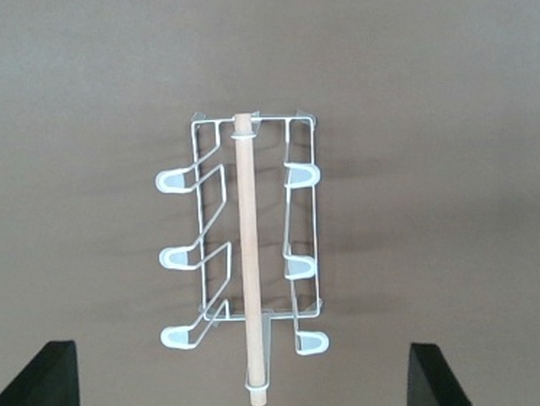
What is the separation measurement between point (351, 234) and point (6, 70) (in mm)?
422

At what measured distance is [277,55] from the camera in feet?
1.964

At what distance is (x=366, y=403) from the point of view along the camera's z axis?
2.235 ft

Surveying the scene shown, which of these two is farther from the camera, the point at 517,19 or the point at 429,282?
the point at 429,282

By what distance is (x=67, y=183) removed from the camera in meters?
0.633

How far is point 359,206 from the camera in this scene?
0.631 metres

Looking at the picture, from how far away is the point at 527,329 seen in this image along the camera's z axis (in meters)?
0.658

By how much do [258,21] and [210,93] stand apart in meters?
0.094

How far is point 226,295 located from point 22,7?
389 mm

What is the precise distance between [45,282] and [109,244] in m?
0.089

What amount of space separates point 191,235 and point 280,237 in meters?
0.100

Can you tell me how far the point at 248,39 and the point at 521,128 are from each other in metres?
0.316

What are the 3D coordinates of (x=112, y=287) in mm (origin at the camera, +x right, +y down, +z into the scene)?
(-182, 97, 658)

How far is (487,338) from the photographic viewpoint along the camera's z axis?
661 millimetres

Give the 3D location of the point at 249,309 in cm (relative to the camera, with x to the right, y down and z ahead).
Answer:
(-1.7, 8.7, 47.2)

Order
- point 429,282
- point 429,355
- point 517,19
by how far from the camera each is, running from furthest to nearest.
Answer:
point 429,282
point 517,19
point 429,355

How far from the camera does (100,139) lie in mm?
622

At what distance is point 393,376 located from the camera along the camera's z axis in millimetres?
673

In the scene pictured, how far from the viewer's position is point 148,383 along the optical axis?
0.682 m

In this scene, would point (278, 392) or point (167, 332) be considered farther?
point (278, 392)

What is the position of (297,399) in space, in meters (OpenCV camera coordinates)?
(0.033, 0.232, 0.682)

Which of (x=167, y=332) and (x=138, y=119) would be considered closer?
(x=167, y=332)

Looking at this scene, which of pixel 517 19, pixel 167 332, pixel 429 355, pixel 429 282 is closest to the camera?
pixel 429 355
